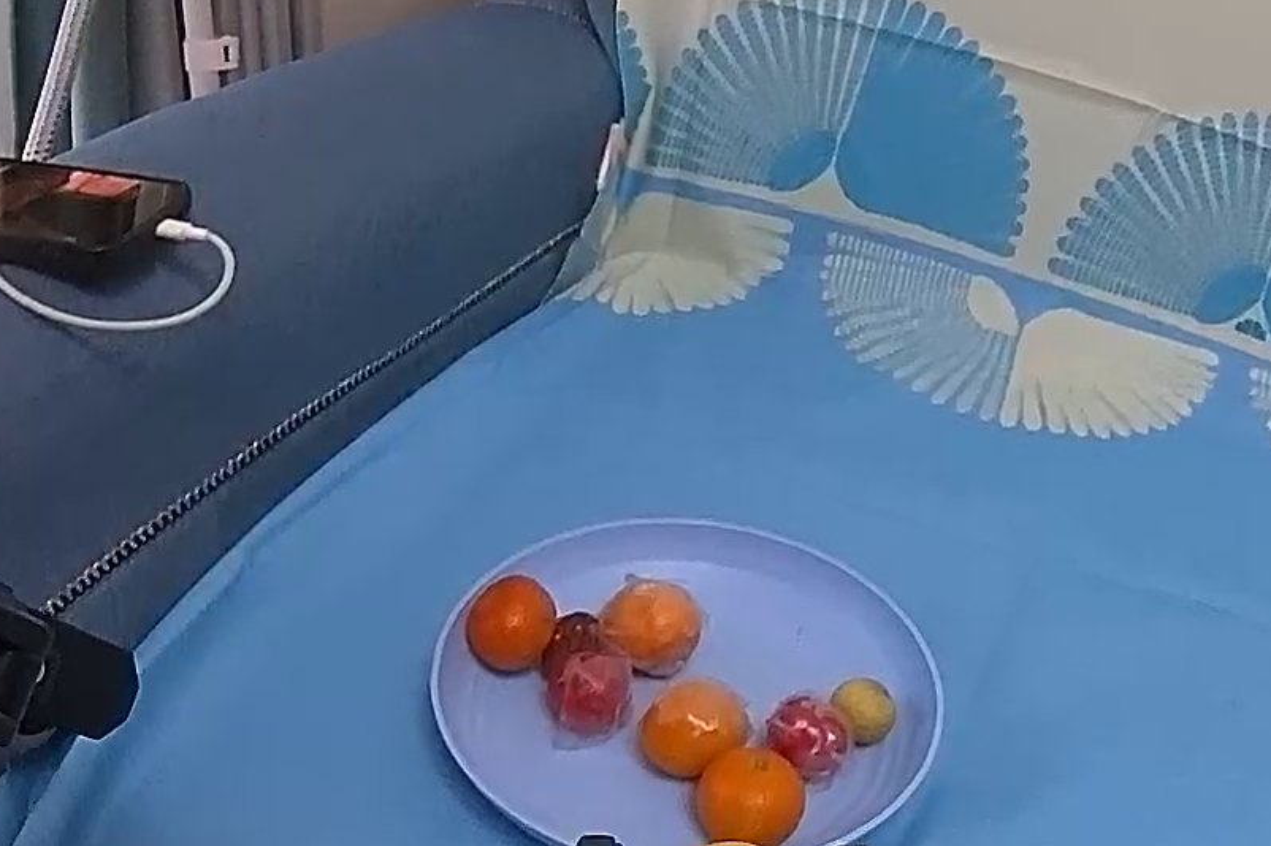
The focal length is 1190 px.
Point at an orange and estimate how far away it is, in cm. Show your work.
Position in the image: (750, 792)
Opposite edges: (694, 790), (805, 803)
Size in the image = sqrt((805 - 694)^2 + (803 - 790)^2) = 112 px
Real size ≈ 4.0 cm
Depth = focal length * real size / size in the image = 1190 * 4.0 / 112 = 42.5 cm
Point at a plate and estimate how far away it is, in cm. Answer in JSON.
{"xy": [794, 621], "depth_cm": 51.8}
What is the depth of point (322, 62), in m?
0.649
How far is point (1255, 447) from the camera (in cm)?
67.9
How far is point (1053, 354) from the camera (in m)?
0.739
